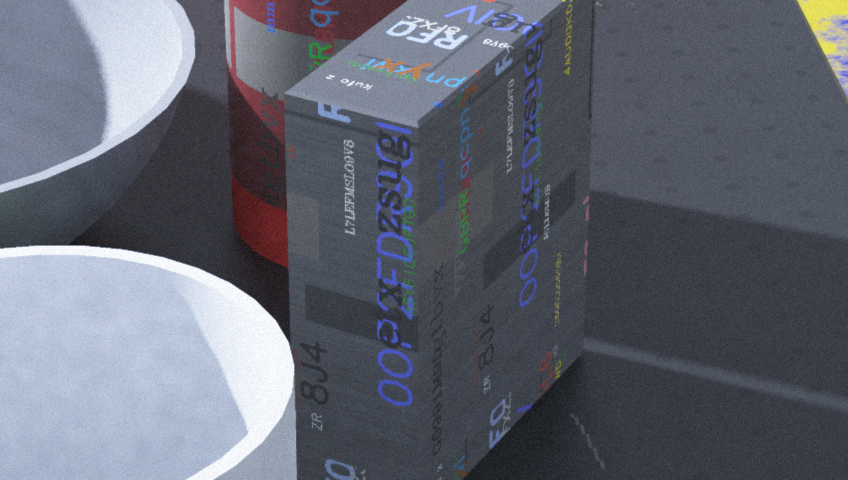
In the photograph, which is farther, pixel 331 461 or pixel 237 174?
pixel 237 174

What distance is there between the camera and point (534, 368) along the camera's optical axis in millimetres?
574

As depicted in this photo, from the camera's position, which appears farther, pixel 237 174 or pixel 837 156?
pixel 837 156

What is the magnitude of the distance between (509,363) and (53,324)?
116 mm

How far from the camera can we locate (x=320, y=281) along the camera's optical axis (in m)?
0.524

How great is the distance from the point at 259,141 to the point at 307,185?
0.106 metres

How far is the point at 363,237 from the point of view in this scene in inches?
20.23

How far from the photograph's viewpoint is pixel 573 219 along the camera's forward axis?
573 millimetres

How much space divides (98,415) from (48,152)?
0.181 metres

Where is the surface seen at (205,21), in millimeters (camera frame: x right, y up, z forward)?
(-60, 60, 746)

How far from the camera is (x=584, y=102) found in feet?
1.846

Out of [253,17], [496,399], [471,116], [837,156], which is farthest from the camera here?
[837,156]

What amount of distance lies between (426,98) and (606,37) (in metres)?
0.240

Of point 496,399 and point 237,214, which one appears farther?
point 237,214

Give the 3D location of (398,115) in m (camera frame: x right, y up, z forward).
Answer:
(-0.005, 0.023, 0.498)

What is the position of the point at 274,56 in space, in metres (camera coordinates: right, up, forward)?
(-0.033, 0.041, 0.604)

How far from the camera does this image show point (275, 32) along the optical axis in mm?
601

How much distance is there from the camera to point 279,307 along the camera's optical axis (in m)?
0.614

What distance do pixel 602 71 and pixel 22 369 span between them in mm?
272

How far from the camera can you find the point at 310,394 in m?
0.539

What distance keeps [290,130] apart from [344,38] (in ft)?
0.288

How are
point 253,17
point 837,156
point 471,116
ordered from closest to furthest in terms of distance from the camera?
point 471,116 → point 253,17 → point 837,156

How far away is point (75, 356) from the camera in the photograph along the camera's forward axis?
1.589 feet
